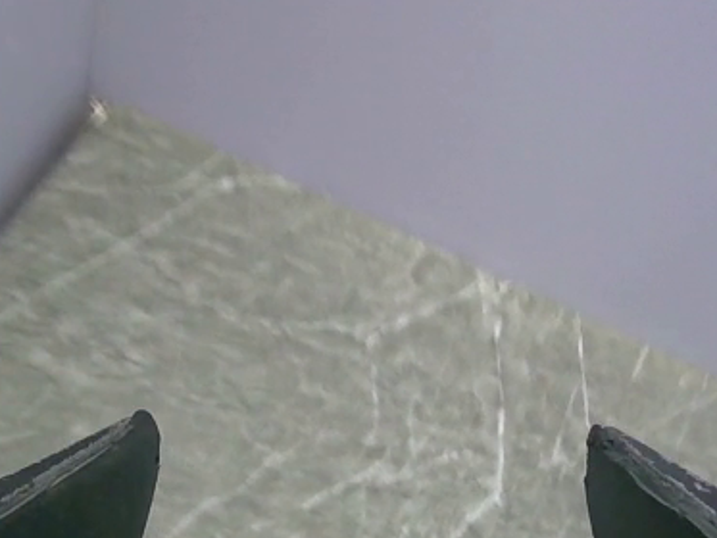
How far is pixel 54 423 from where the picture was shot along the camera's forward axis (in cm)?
55.4

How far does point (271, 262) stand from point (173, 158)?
5.83 inches

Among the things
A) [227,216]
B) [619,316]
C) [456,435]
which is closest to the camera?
[456,435]

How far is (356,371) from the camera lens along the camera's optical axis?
2.210 ft

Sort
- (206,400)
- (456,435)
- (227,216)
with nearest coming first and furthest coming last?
(206,400) → (456,435) → (227,216)

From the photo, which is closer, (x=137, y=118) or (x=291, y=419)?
(x=291, y=419)

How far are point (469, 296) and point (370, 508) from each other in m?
0.273

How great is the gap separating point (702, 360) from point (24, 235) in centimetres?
70.9

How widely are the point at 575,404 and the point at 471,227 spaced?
0.210m

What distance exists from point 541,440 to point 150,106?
50.8 centimetres

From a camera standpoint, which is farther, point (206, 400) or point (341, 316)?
point (341, 316)

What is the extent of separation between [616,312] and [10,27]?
0.626 meters

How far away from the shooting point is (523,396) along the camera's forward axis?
721 mm

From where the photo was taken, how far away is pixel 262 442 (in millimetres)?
597

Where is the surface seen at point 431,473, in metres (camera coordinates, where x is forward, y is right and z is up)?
(0.631, 0.063, -0.176)

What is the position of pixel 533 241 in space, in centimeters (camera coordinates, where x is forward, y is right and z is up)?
(77.8, 18.1, 2.8)

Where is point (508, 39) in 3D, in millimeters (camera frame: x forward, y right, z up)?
(645, 126, 191)

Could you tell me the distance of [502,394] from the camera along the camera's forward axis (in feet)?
2.342

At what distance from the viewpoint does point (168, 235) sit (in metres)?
0.700

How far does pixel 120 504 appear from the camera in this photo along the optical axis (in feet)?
0.424

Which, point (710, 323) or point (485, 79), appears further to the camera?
point (710, 323)

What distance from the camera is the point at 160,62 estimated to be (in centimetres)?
74.9

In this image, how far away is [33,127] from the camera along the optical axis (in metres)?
0.678
